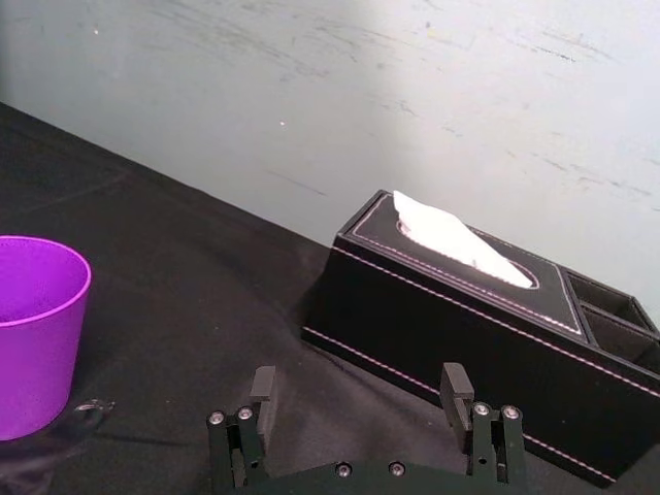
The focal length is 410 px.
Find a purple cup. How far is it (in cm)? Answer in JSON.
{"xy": [44, 275], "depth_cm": 20.6}
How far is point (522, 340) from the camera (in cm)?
25.5
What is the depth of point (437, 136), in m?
0.613
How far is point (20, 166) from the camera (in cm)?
40.1
